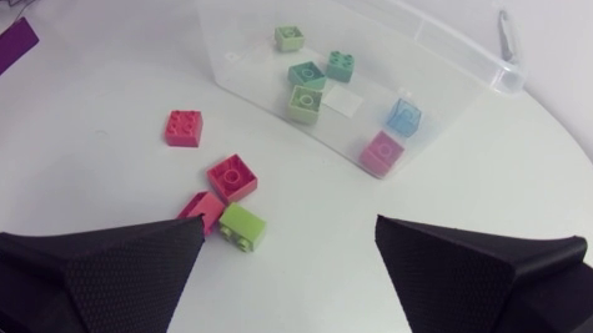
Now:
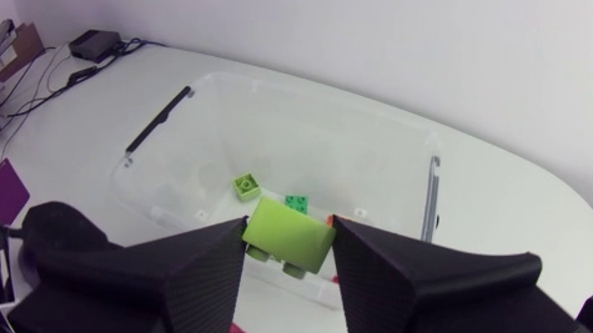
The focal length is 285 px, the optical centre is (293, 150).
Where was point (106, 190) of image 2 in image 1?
[128, 30]
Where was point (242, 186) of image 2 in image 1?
[285, 33]
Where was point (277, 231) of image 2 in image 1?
moved
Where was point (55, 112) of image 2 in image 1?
out of view
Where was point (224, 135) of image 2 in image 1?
out of view
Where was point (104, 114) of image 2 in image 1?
out of view
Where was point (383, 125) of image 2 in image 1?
out of view
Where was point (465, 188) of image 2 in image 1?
[503, 112]
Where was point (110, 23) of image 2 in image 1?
out of view
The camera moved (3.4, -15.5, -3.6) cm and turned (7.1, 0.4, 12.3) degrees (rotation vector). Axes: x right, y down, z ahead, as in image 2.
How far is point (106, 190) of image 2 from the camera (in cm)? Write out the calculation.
Same point in image 1: (128, 30)
Lens distortion: too large to triangulate
Depth ≈ 42.1 cm
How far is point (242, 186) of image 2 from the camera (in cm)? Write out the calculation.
Same point in image 1: (285, 33)
Lens distortion: too large to triangulate
Depth ≈ 40.6 cm
